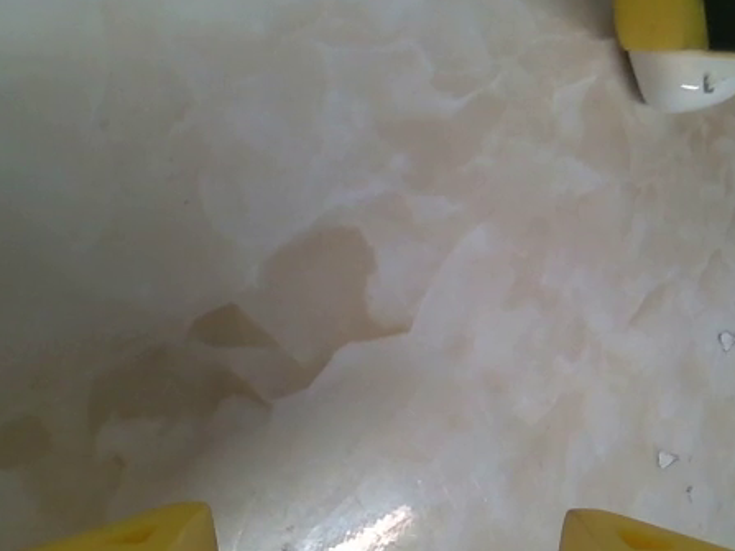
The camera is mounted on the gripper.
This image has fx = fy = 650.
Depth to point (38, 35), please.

The depth is 10.0 cm.

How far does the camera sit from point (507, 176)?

Close to 15.6 cm.

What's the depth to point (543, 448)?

Its depth is about 15.8 cm.

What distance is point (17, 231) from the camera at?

It's roughly 9.6 cm from the lens.

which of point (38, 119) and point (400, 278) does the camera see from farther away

The more distant is point (400, 278).

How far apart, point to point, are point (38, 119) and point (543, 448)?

Roughly 12.9 cm.

